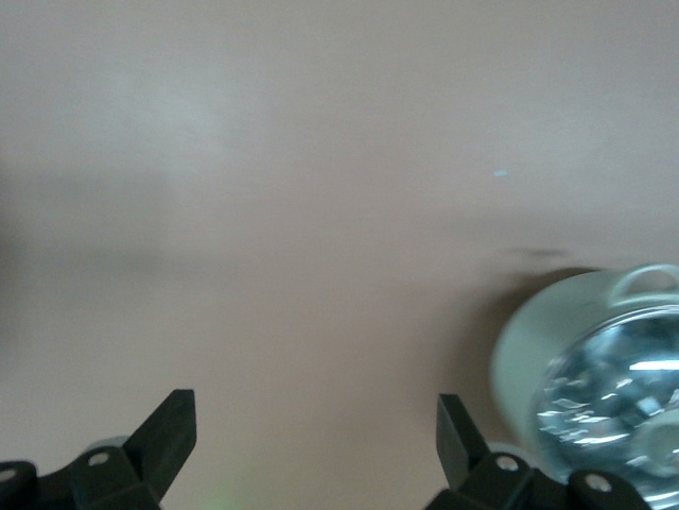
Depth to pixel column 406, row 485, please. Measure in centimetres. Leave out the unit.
58.9
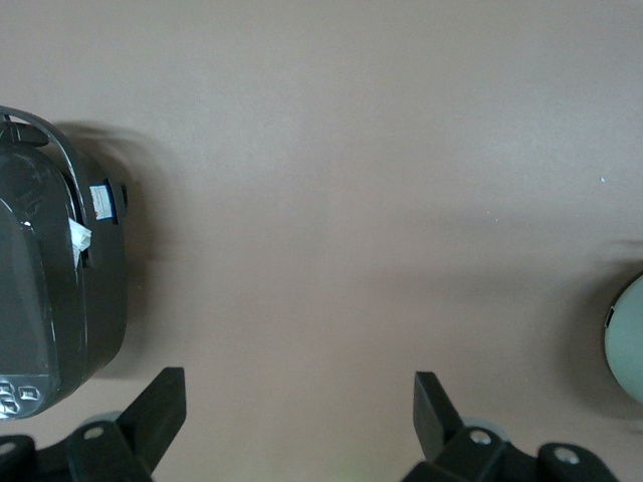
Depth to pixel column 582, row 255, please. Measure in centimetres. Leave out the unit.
59.0
